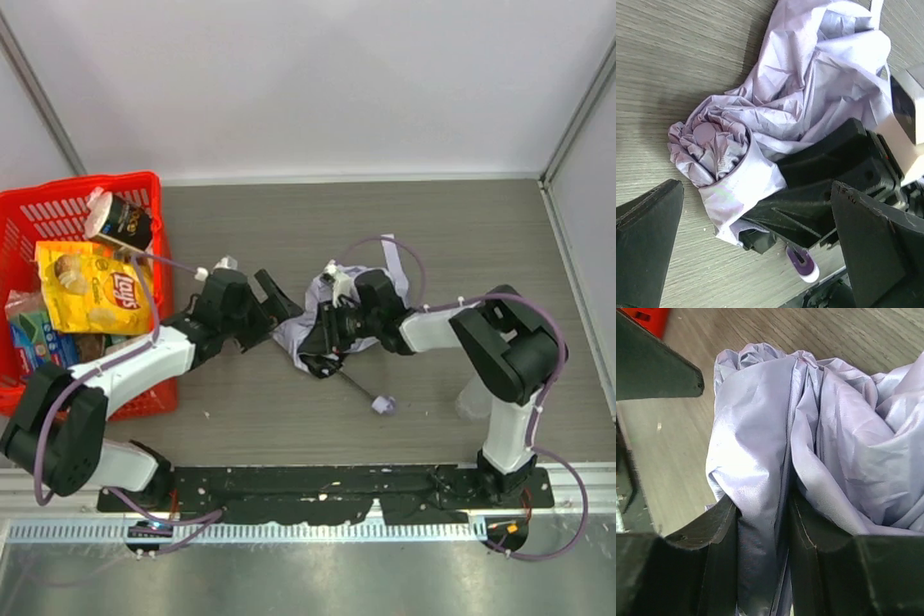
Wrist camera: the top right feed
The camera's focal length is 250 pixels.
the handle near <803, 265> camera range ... 336 millimeters.
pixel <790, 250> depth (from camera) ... 349 millimeters.
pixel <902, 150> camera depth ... 184 millimeters.
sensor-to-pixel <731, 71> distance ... 212 millimeters.
